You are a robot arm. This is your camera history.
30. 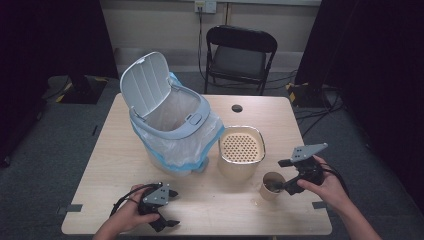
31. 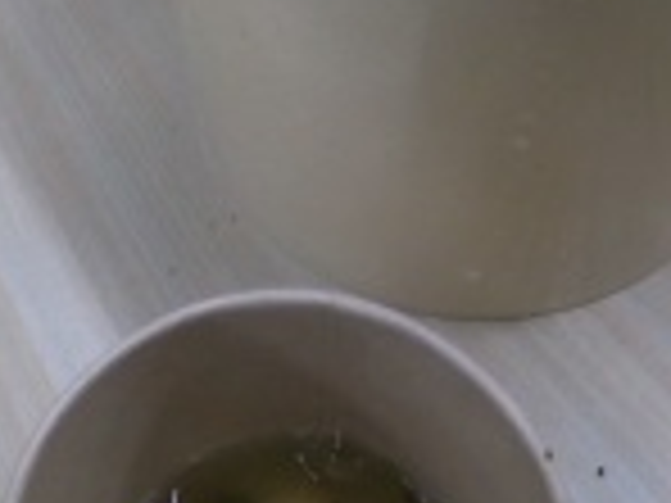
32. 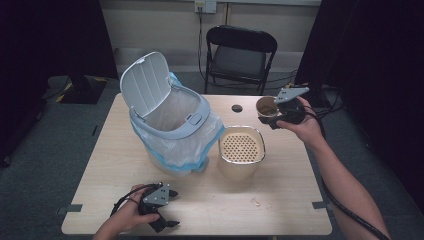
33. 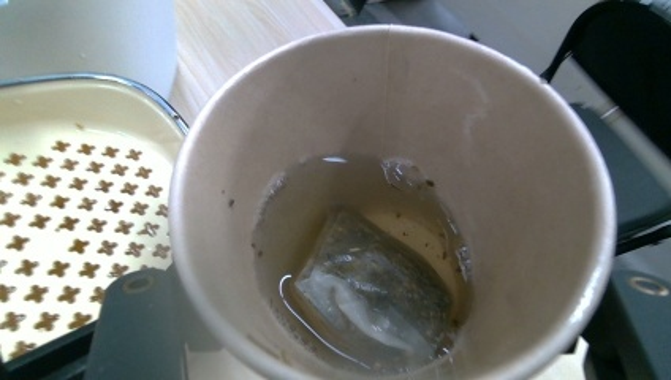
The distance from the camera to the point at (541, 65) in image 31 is 13.9cm.
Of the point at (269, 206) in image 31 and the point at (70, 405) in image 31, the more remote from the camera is the point at (269, 206) in image 31.
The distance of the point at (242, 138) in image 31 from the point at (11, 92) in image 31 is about 8.7cm.
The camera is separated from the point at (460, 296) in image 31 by 21.7cm.
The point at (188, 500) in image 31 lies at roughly 17.0cm from the camera.
